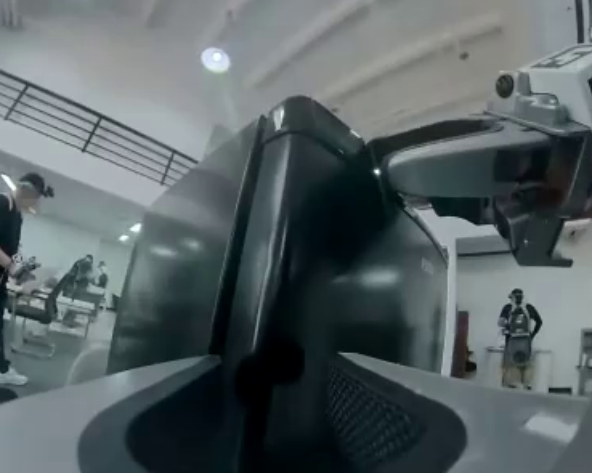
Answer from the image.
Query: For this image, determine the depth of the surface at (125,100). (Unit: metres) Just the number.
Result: 3.70
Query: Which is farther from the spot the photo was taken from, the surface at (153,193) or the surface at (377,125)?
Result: surface at (377,125)
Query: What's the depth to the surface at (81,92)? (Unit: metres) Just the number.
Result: 3.06
